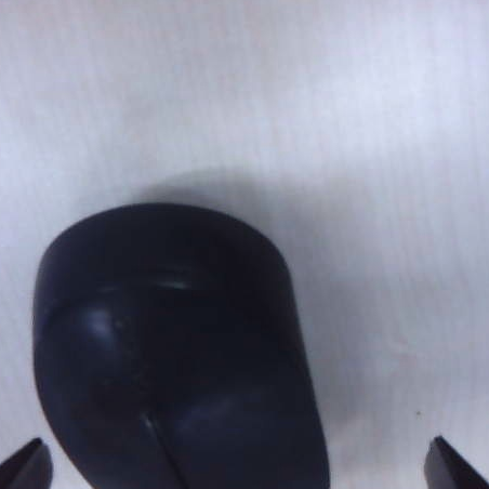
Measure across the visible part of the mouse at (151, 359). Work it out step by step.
Physical span ~ 5.6 cm
Edges: (34, 359), (305, 359)
Apparent span = 305 - 34 = 271 px
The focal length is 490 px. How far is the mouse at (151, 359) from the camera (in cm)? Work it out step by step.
Distance = focal length * physical span / apparent span = 490 * 5.6 / 271 = 10.1 cm
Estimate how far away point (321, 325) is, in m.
0.131
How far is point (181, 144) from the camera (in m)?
0.116
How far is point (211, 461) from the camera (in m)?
0.109
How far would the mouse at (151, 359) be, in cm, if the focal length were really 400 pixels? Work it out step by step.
Distance = focal length * physical span / apparent span = 400 * 5.6 / 271 = 8.3 cm
